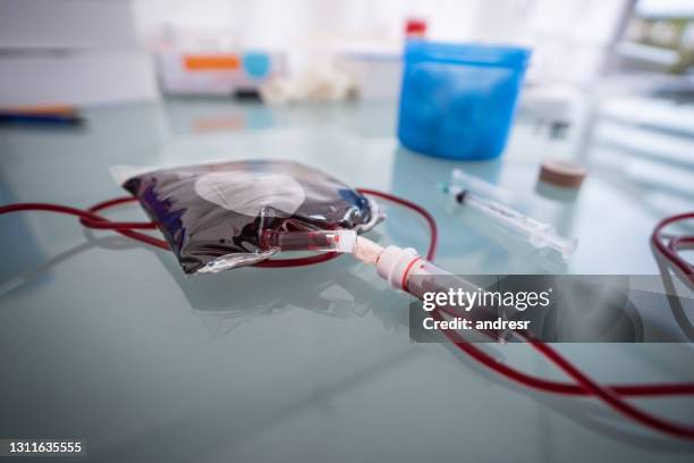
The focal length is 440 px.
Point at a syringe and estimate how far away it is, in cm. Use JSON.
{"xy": [514, 220], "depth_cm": 33.2}
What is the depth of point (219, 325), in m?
0.227
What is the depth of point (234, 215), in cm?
25.3
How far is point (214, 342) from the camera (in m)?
0.218
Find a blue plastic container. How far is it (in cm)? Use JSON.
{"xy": [459, 98], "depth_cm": 43.6}
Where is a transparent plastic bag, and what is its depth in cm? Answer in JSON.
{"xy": [243, 208], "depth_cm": 25.7}
